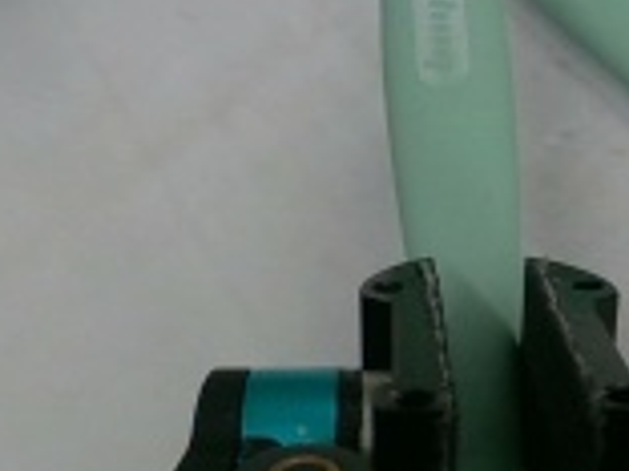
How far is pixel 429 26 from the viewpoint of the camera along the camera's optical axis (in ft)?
0.40

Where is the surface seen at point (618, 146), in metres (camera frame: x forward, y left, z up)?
(0.146, -0.052, 0.015)

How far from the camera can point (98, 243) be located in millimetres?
179

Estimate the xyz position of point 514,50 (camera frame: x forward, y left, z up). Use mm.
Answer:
(164, -38, 34)

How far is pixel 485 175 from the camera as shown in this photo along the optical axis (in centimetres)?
10.3

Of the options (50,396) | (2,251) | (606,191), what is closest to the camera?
(606,191)

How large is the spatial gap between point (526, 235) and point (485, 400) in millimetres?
55

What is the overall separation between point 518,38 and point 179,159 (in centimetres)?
7.1

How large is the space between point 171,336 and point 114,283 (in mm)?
19

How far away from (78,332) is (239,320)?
34mm

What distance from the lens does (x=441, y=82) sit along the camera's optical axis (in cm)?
11.3

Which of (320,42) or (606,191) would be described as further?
(320,42)

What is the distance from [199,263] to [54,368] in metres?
0.03

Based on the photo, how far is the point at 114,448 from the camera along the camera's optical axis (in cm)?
15.4

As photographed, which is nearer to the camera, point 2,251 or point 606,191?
point 606,191

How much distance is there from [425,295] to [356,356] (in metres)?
0.06

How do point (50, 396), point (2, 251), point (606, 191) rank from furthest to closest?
point (2, 251) → point (50, 396) → point (606, 191)

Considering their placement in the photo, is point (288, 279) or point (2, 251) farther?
point (2, 251)

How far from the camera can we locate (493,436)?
0.310 feet

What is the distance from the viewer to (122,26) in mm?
209

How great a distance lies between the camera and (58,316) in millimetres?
174

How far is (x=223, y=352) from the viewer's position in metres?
0.15

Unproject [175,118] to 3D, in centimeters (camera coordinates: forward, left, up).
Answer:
(18.8, 2.9, 2.4)
